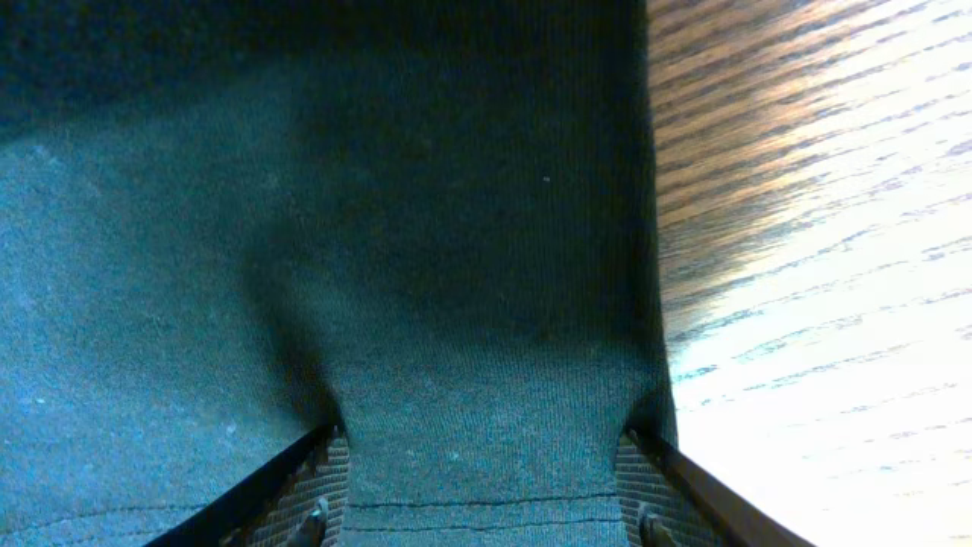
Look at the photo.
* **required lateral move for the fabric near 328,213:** Left
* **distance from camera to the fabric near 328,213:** 3 in
